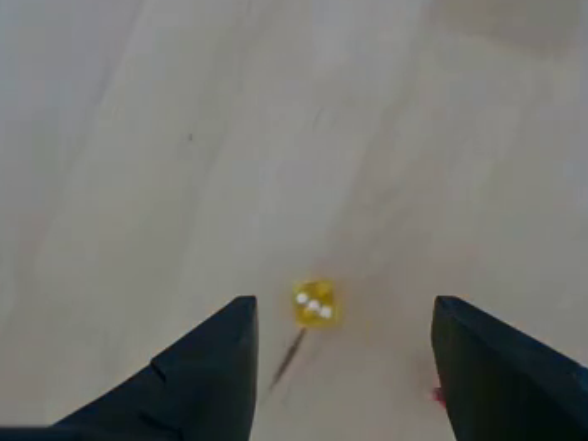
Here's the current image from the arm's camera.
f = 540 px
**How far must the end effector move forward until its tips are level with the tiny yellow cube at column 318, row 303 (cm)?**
Roughly 9.0 centimetres.

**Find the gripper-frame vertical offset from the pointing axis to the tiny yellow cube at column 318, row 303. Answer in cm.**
Down by 4.4 centimetres.

